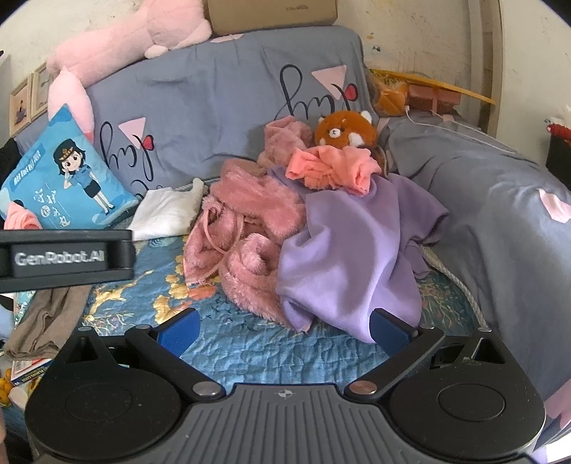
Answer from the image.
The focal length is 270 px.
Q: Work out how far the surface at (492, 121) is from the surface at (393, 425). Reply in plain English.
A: 87.5 centimetres or so.
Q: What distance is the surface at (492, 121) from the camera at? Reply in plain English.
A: It's about 53.9 centimetres away.
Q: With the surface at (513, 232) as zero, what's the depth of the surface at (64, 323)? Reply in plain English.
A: Approximately 8.1 centimetres.
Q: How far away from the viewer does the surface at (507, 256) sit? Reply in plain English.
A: Looks like 26.4 centimetres.
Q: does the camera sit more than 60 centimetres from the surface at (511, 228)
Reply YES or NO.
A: NO.
